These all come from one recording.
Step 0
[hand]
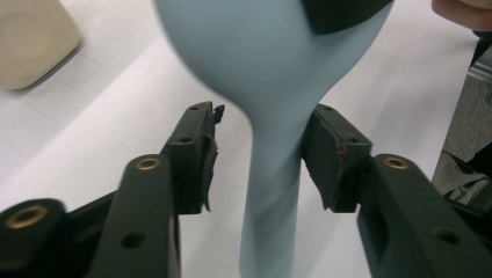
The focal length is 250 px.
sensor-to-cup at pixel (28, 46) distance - 19 cm.
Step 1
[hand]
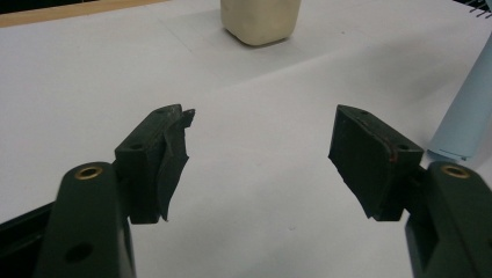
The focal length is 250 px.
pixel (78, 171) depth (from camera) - 7 cm.
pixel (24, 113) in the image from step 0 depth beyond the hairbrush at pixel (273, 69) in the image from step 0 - 12 cm.
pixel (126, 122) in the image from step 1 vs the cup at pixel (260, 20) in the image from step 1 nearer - Pixel (126, 122) in the image from step 1.
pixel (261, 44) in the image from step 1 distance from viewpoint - 32 cm.
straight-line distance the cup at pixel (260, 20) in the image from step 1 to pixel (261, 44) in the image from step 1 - 4 cm.
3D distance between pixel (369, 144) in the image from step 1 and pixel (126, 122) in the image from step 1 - 20 cm.
